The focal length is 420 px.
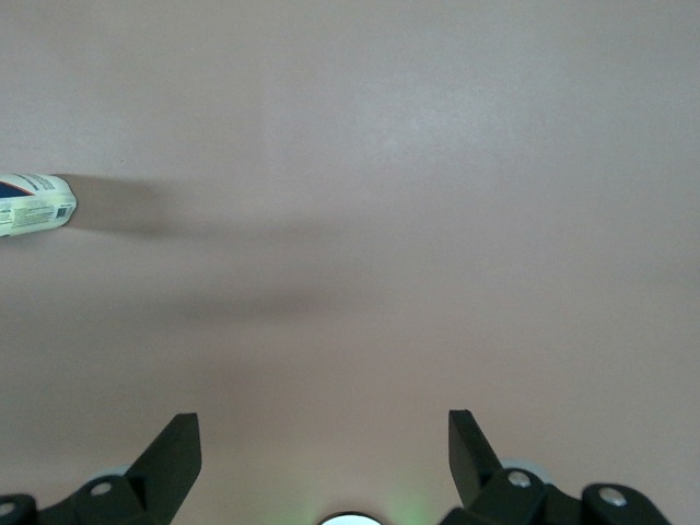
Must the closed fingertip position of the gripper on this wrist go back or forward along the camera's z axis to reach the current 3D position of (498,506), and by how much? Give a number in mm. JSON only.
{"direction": "back", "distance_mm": 69}

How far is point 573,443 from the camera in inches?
26.44

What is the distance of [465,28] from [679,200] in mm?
379

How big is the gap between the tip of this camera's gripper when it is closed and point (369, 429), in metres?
0.54

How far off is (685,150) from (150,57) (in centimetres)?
71.7

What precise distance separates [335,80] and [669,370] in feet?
2.15

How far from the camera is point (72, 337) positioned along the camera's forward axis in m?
0.62

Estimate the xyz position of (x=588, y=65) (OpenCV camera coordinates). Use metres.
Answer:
(0.305, -0.257, 0.541)

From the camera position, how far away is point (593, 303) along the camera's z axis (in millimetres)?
617

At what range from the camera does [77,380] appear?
64.0cm

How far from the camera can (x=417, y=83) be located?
546 mm

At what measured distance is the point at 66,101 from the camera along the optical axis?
548 millimetres

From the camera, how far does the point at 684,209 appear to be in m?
0.58

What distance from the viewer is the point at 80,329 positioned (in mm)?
621

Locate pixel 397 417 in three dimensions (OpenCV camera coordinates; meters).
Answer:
(0.070, 0.239, 0.659)

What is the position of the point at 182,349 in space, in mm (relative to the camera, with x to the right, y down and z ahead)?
(-255, 127, 630)

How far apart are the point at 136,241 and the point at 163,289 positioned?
7.7 cm

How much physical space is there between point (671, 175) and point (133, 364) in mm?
816

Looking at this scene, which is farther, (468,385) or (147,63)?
(468,385)

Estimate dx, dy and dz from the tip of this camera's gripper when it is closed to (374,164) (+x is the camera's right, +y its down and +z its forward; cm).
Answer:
(4.1, -19.4, 40.6)

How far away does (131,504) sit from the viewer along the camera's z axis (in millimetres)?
98

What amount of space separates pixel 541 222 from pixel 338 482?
1.688 ft

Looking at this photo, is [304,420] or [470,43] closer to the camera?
[470,43]

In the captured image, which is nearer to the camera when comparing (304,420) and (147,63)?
(147,63)

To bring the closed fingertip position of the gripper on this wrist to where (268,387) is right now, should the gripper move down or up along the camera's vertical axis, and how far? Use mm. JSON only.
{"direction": "down", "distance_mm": 129}
